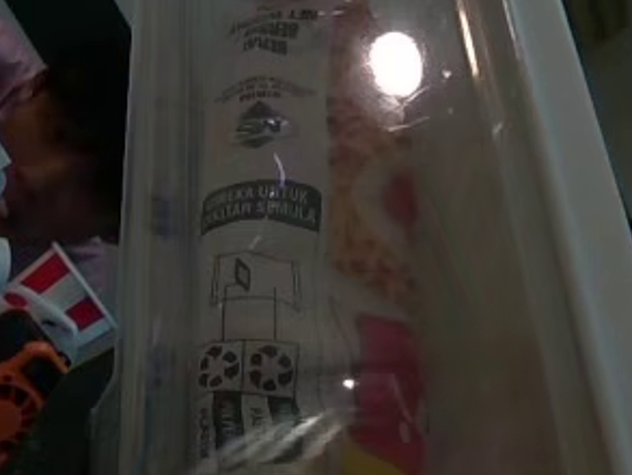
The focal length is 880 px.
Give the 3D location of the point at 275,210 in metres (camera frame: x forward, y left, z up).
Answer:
(0.095, 0.004, 0.003)

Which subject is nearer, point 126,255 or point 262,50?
point 126,255

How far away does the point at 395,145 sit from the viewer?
9.9cm

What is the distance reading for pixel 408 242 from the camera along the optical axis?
90mm

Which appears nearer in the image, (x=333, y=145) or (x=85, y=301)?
(x=333, y=145)

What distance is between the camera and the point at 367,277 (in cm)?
8.8

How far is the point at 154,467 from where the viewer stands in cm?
7.4

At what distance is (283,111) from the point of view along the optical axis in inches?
4.20

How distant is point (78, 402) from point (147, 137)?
0.035 m

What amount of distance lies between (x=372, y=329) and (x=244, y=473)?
0.062ft

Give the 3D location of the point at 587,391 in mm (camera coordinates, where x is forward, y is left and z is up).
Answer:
(67, -21, -12)

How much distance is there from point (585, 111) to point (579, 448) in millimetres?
34

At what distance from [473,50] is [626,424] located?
46mm

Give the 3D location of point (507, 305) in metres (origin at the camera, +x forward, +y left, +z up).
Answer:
(0.076, -0.017, -0.006)

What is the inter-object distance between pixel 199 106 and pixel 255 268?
0.030 metres

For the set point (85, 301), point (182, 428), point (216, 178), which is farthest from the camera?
point (85, 301)

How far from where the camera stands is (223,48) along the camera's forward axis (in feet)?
0.386

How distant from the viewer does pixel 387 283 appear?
0.287 ft

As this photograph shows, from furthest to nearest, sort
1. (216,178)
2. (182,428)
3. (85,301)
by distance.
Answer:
1. (85,301)
2. (216,178)
3. (182,428)

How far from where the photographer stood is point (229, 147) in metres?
0.103

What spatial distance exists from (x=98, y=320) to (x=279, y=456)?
0.573 m

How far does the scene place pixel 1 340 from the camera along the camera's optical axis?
0.544 meters

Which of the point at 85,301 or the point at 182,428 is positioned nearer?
the point at 182,428
